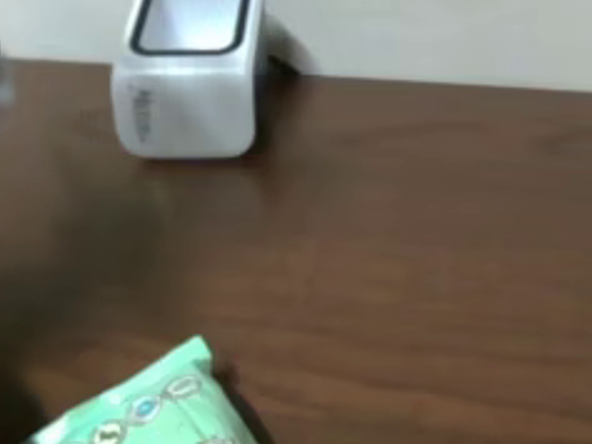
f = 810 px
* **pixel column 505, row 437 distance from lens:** 0.315 m
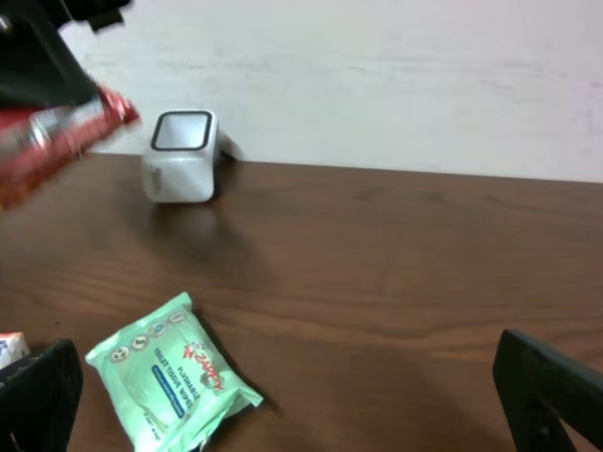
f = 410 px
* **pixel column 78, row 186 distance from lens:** 0.557 m
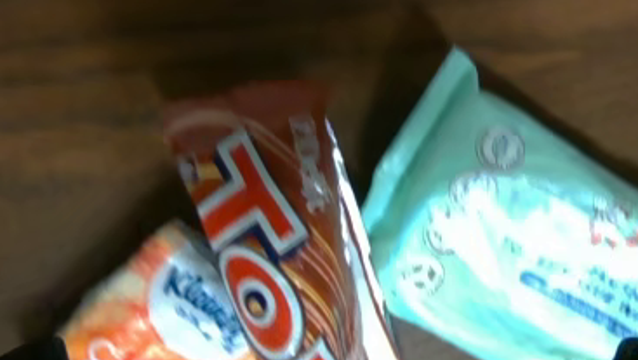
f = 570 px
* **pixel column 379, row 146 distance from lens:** 0.192 m
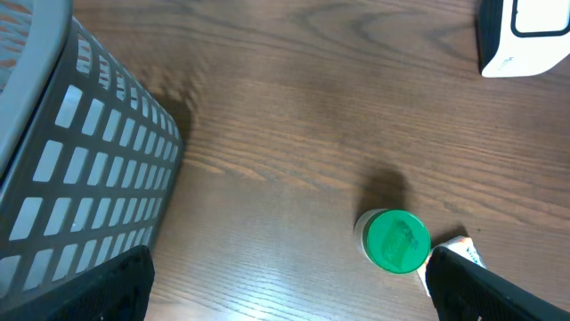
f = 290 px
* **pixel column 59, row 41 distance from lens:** 0.143 m
